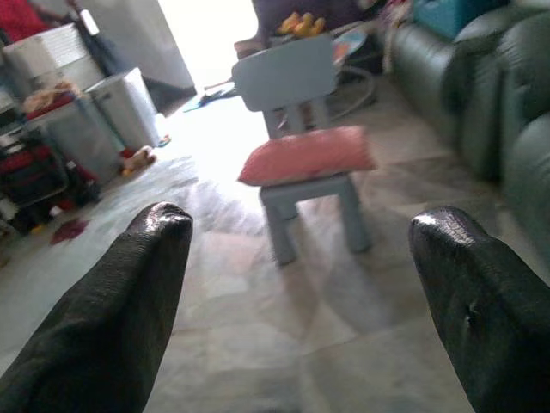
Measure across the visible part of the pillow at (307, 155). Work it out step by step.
True span ≈ 39.6 cm
Edge pixels: (244, 166), (368, 145)
Apparent span = √((368 - 244)² + (166 - 145)²) = 126 px
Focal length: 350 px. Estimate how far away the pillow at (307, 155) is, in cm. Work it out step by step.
Depth = focal length · true span / apparent span = 350 · 39.6 / 126 = 110.0 cm
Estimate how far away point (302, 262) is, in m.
1.239
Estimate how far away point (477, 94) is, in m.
1.077
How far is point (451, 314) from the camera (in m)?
0.080
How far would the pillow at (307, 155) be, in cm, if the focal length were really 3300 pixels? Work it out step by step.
Depth = focal length · true span / apparent span = 3300 · 39.6 / 126 = 1037.1 cm
